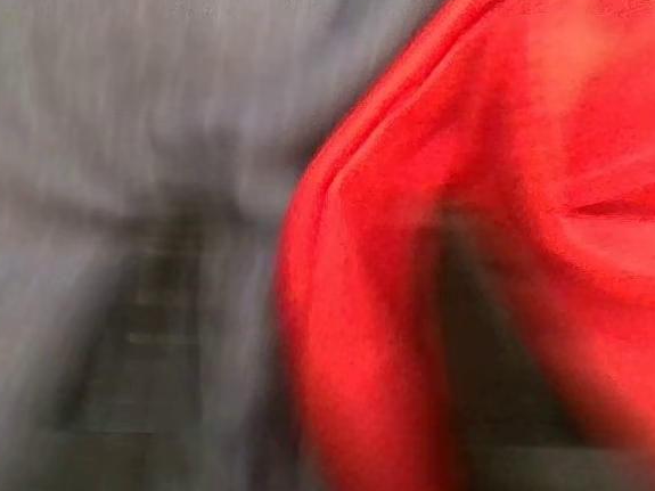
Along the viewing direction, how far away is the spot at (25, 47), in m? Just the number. 0.105
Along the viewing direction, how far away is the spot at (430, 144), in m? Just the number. 0.112
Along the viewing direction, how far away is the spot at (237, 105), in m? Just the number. 0.107
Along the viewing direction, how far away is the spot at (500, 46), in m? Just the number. 0.111
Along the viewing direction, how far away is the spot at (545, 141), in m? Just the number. 0.110
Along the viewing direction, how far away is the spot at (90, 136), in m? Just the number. 0.106
